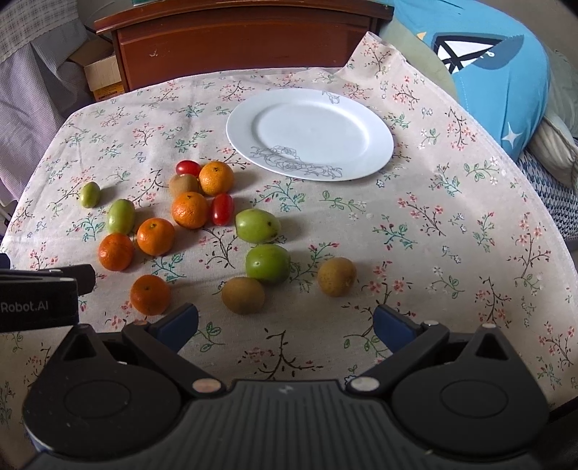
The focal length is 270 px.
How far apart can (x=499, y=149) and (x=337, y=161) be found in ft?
0.610

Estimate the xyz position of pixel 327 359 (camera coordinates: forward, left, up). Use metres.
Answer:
(0.171, -0.029, -0.079)

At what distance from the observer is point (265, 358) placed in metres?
0.169

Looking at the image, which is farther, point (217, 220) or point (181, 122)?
point (181, 122)

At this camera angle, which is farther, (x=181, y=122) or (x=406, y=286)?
(x=181, y=122)

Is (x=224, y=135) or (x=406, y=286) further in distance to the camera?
(x=224, y=135)

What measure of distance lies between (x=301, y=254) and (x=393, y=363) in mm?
158

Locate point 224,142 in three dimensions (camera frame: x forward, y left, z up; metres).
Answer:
(0.299, 0.073, 0.120)

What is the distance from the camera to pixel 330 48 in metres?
0.377

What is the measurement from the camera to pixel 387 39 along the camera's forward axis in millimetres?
340

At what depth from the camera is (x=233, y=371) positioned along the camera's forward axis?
6.39 inches

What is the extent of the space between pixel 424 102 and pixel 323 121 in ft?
0.473

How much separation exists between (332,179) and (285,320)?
0.141 meters

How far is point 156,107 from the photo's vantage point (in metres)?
0.340

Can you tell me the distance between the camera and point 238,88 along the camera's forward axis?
1.191 ft

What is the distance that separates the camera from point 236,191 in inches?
9.89

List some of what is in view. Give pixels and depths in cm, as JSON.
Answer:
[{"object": "white plate", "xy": [376, 145], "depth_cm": 29.6}, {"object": "floral-clothed table", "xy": [452, 217], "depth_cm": 25.3}]

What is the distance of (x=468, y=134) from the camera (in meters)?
0.233
